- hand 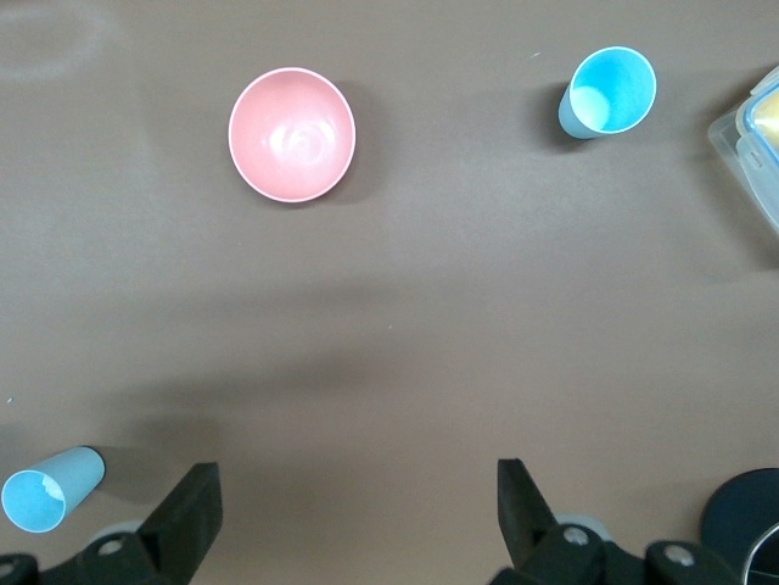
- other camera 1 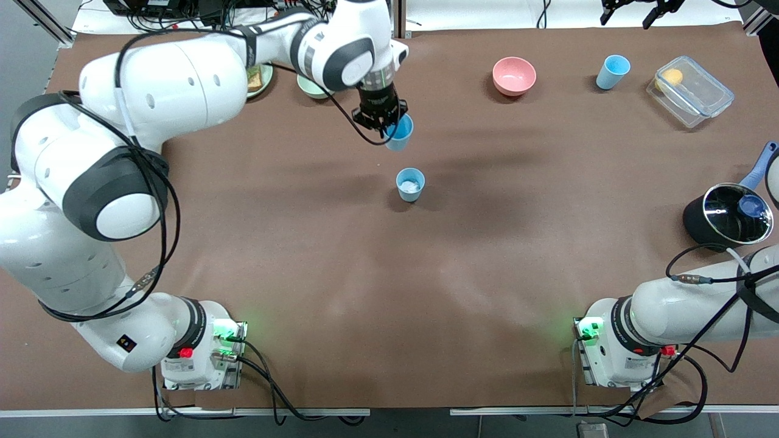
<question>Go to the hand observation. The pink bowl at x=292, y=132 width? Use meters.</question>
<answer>0.134</answer>
